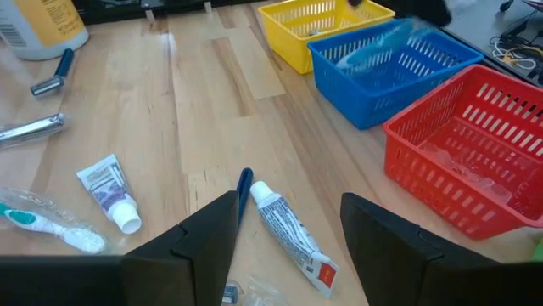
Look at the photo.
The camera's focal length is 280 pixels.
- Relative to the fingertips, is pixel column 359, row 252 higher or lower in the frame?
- Pixel column 359, row 252 is lower in the frame.
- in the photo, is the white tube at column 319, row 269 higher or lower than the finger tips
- The white tube at column 319, row 269 is lower in the photo.
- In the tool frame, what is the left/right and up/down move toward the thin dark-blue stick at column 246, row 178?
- To center the thin dark-blue stick at column 246, row 178 on the tool axis, the gripper moves 3.2 centimetres to the left and 5.1 centimetres down.
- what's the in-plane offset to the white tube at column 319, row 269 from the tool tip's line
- Go 2.2 centimetres to the right and 7.6 centimetres down.
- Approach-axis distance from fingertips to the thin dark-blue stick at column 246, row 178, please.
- Still 13.0 centimetres.
